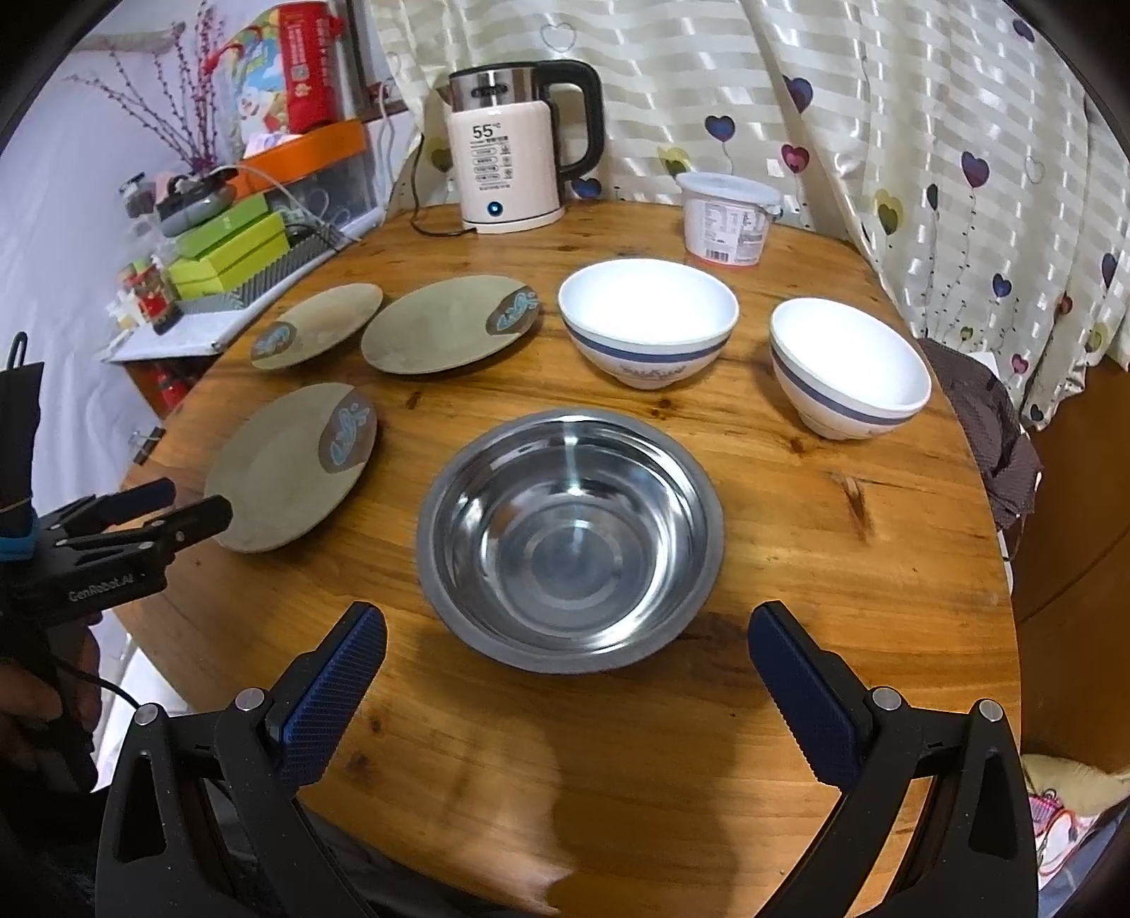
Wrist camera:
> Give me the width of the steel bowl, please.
0.128 m
